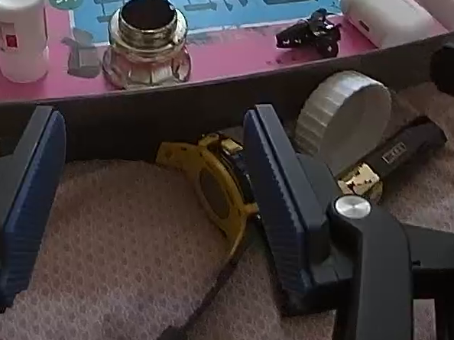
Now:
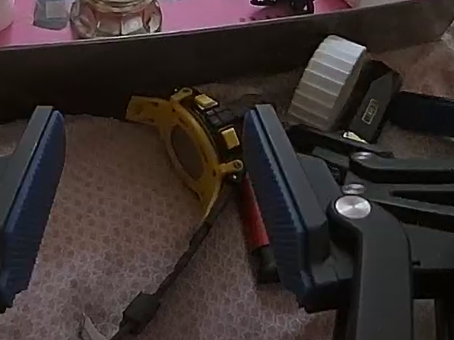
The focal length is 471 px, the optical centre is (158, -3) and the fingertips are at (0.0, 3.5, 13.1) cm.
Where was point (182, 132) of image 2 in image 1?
[209, 175]
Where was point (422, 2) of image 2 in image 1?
[445, 37]
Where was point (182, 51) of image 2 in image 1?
[210, 99]
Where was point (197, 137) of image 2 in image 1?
[223, 179]
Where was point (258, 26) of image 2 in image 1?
[284, 71]
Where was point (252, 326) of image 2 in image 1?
out of view
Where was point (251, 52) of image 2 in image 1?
[276, 96]
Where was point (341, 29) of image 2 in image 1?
[362, 67]
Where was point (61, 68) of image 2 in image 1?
[95, 118]
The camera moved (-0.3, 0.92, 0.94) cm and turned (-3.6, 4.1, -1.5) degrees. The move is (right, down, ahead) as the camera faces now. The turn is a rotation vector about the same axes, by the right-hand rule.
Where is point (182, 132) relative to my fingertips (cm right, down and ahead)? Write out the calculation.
In image 1: (209, 175)
Lens distortion: too large to triangulate
Estimated depth ≈ 17.1 cm
Right of the camera ≈ 0.9 cm
Down from the camera ≈ 5.1 cm
Offset = (right, down, depth) − fingertips = (0.9, 5.1, 17.1) − (0.0, 3.5, 13.1) = (0.9, 1.6, 4.0) cm
If I closed now, would that point be between the fingertips? no
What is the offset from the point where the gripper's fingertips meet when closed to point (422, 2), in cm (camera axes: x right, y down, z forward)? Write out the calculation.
In image 1: (445, 37)
Lens distortion: too large to triangulate
Estimated depth ≈ 22.0 cm
Right of the camera ≈ 13.9 cm
Down from the camera ≈ 0.3 cm
Offset = (right, down, depth) − fingertips = (13.9, 0.3, 22.0) − (0.0, 3.5, 13.1) = (13.9, -3.2, 8.9) cm
If I closed now, would that point be between the fingertips? no
